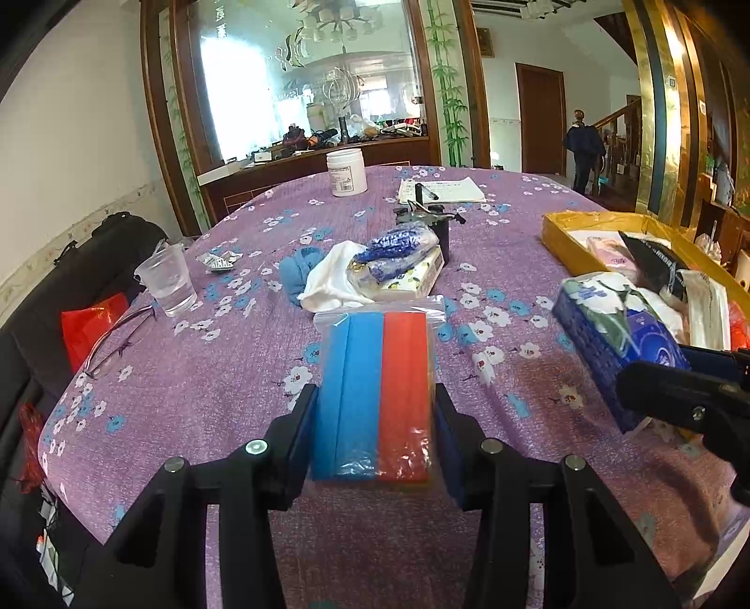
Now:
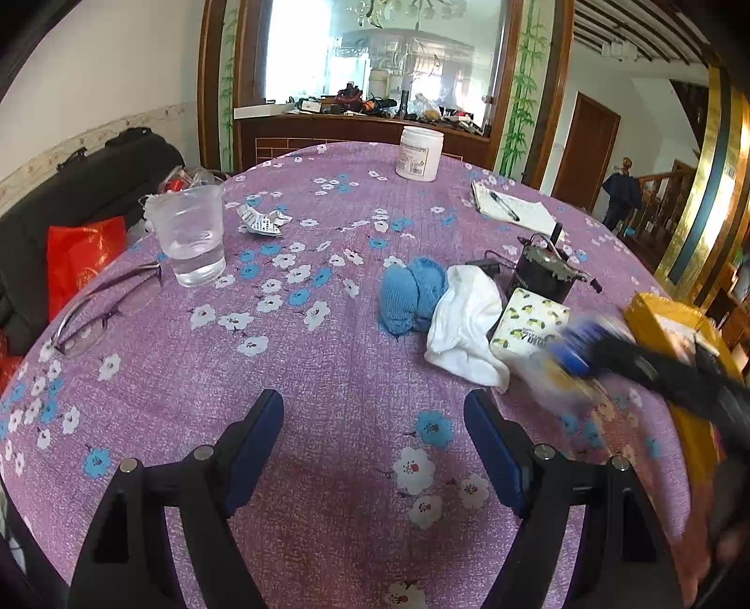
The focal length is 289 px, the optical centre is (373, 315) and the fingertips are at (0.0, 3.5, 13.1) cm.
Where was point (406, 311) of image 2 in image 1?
[297, 285]
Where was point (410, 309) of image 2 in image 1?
[299, 283]
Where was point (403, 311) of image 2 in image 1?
[295, 286]
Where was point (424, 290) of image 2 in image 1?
[302, 267]
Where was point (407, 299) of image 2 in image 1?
[294, 277]
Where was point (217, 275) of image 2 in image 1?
[191, 304]
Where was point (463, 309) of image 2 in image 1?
[324, 270]
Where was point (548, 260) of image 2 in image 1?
[420, 217]
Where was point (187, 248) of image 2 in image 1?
[166, 289]
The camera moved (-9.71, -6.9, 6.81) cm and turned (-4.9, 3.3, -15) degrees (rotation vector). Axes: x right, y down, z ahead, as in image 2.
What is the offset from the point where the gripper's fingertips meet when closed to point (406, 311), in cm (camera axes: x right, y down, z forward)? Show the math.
Match in image 1: (297, 285)
Lens distortion: small
Without the rotation = (297, 285) rotated by (4.9, -3.3, 15) degrees = (292, 238)
Parallax in x = 292 − 406 = -114 px
Pixels from centre = 292 − 373 = -81 px
Depth = (focal length × move right − pixels from centre × move ahead) / parallax = (289 × (-9.71) − (-81) × 6.81) / (-114) = (-2806.19 − (-551.61)) / (-114) = -2254.58 / (-114) = 19.8 cm
Right of the camera = (x − centre x) × depth / focal length = (406 − 373) × 19.8 / 289 = 2.3 cm
Down from the camera = (y − centre y) × depth / focal length = (311 − 315) × 19.8 / 289 = -0.3 cm
Offset = (right, down, depth) − fingertips = (2.3, -0.3, 19.8) − (0.0, 3.5, 13.1) = (2.3, -3.8, 6.7) cm
Between the fingers? no
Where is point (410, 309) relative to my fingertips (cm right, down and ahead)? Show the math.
Match in image 1: (299, 283)
Lens distortion: small
Without the rotation = (299, 283) rotated by (4.9, -3.3, 15) degrees = (294, 236)
Parallax in x = 294 − 410 = -116 px
Pixels from centre = 294 − 373 = -79 px
Depth = (focal length × move right − pixels from centre × move ahead) / parallax = (289 × (-9.71) − (-79) × 6.81) / (-116) = (-2806.19 − (-537.99)) / (-116) = -2268.2 / (-116) = 19.6 cm
Right of the camera = (x − centre x) × depth / focal length = (410 − 373) × 19.6 / 289 = 2.5 cm
Down from the camera = (y − centre y) × depth / focal length = (309 − 315) × 19.6 / 289 = -0.4 cm
Offset = (right, down, depth) − fingertips = (2.5, -0.4, 19.6) − (0.0, 3.5, 13.1) = (2.5, -3.9, 6.5) cm
Between the fingers? no
